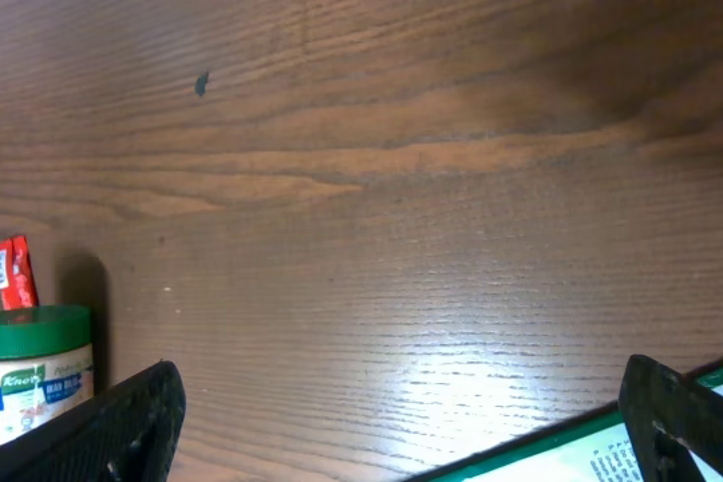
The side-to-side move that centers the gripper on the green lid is twenty-four centimetres left.
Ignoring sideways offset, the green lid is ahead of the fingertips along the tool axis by seventeen centimetres.
